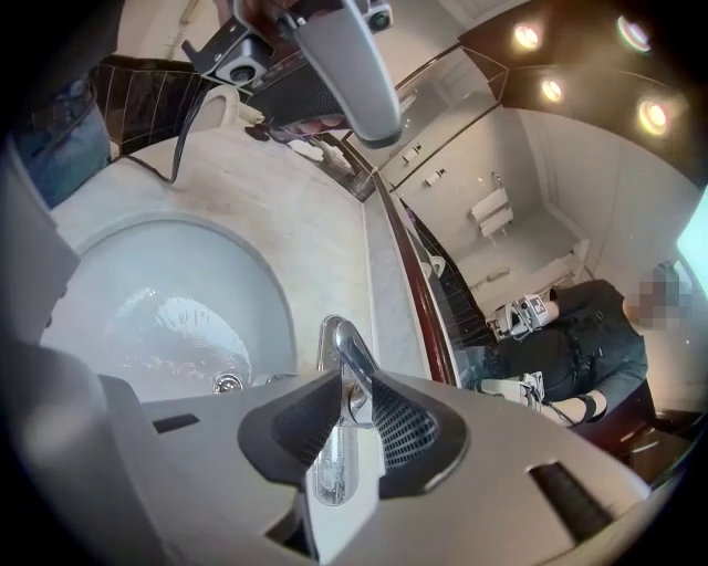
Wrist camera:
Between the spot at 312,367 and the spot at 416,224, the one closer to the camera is the spot at 312,367.
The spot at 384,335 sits 30.6 cm from the camera.
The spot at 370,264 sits 45.7 cm from the camera.
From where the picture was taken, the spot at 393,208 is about 51.0 cm away.
